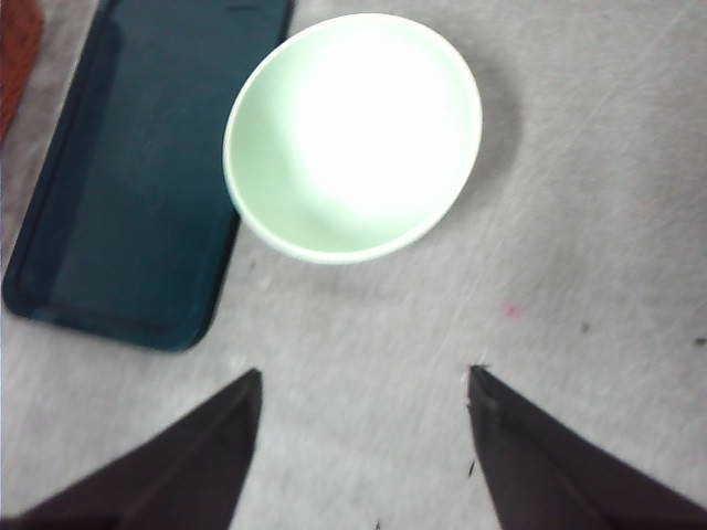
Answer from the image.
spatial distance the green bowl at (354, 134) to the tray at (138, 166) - 15.4 centimetres
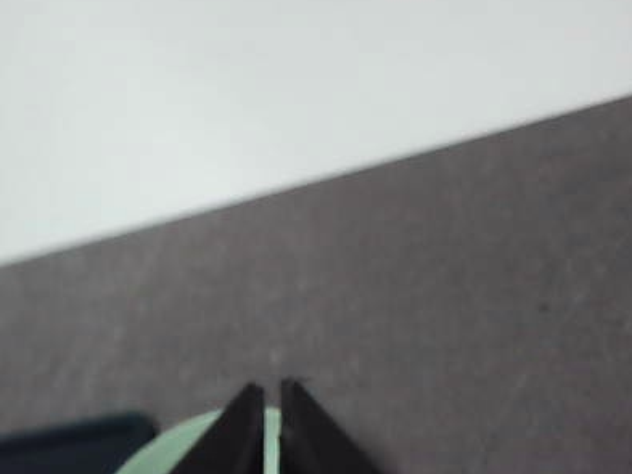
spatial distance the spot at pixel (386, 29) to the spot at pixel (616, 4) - 20.6 centimetres
